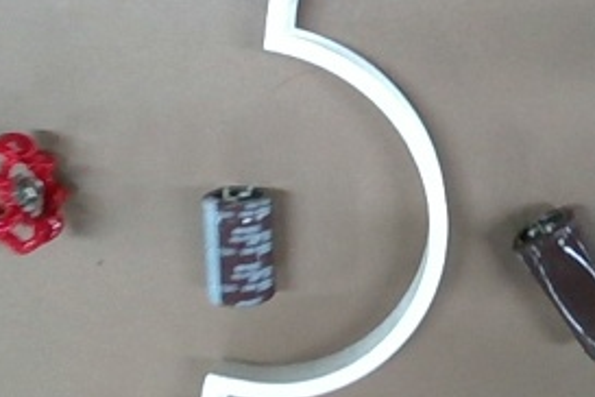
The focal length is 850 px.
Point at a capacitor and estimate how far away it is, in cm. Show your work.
Position in the image: (245, 243)
Edge pixels: (238, 186), (238, 306)
Size in pixels = 306 - 186 = 120 px
Actual size: about 5.2 cm
Depth = focal length * actual size / size in pixels = 850 * 5.2 / 120 = 36.8 cm
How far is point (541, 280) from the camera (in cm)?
35.3
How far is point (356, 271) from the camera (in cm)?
38.2
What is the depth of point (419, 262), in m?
0.38
